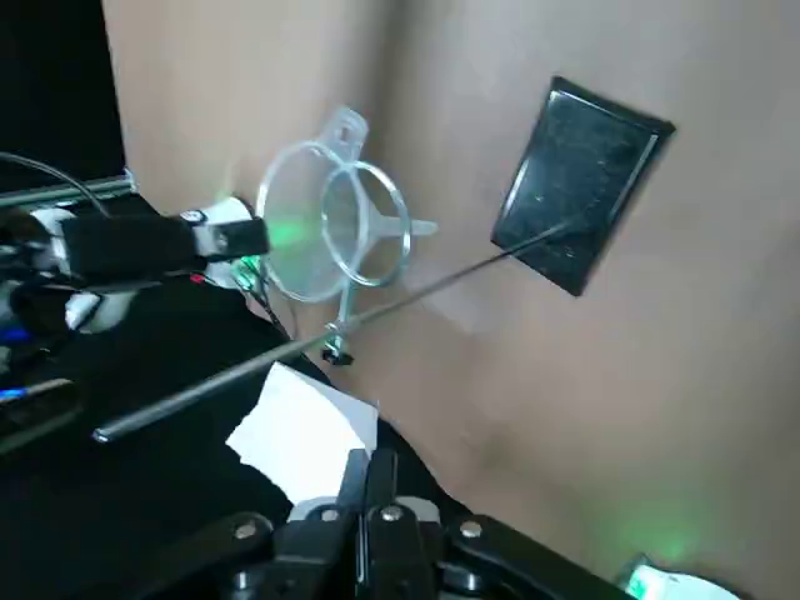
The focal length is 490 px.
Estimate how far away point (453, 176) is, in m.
0.647
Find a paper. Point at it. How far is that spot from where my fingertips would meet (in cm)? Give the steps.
Where the fingertips would meet: pixel (375, 471), depth: about 15.6 cm
Paper: pixel (298, 436), depth: about 17.3 cm
Forward = object depth - fingertip depth = 17.3 - 15.6 = 1.7 cm
Right of the fingertips: about -2.9 cm
Down from the fingertips: about -0.6 cm
Total distance = sqrt(forward^2 + right^2 + down^2) = sqrt(1.7^2 + (-2.9)^2 + (-0.6)^2) = 3.4 cm
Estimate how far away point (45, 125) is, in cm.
132.8
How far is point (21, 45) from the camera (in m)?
1.209
